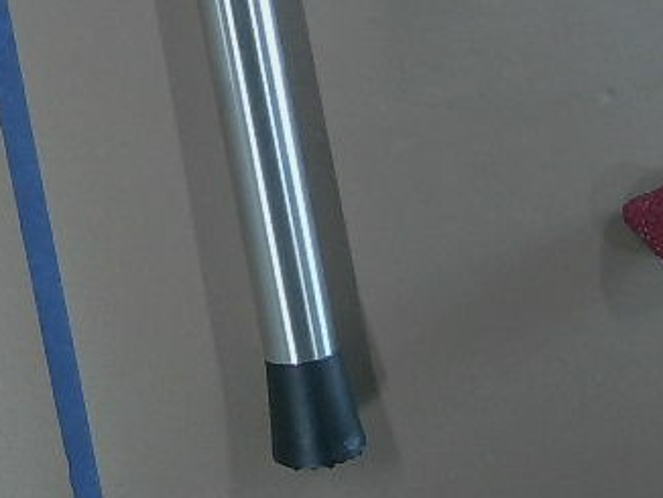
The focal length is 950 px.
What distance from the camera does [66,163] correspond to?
0.307m

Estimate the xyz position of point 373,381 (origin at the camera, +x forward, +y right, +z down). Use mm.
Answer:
(343, 14, 46)

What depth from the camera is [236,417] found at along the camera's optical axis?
1.096 ft

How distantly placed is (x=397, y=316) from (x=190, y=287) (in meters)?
0.074

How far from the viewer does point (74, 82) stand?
0.303m

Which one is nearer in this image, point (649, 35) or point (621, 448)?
point (649, 35)

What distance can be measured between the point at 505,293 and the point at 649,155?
0.072m

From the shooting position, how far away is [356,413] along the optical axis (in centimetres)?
32.5

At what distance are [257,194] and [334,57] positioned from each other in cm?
5.6

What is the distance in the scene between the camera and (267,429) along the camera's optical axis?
337 mm

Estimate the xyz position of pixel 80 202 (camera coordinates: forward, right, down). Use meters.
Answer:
(0.310, -0.084, -0.015)

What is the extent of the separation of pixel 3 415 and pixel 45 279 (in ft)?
0.161

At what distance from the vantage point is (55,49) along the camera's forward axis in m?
0.300

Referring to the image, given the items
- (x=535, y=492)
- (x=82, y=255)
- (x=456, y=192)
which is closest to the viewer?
(x=82, y=255)

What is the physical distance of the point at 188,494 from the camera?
0.335 meters

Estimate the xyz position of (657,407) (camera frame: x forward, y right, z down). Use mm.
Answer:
(369, 118, 57)

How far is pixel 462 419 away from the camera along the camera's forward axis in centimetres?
35.3

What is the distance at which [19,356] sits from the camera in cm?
31.3

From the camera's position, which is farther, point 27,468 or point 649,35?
point 649,35

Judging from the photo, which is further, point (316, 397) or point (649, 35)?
point (649, 35)

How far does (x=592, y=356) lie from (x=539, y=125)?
8.7 centimetres

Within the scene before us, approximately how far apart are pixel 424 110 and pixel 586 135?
6.0cm

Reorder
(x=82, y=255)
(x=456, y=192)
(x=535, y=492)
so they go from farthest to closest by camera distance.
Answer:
(x=535, y=492), (x=456, y=192), (x=82, y=255)
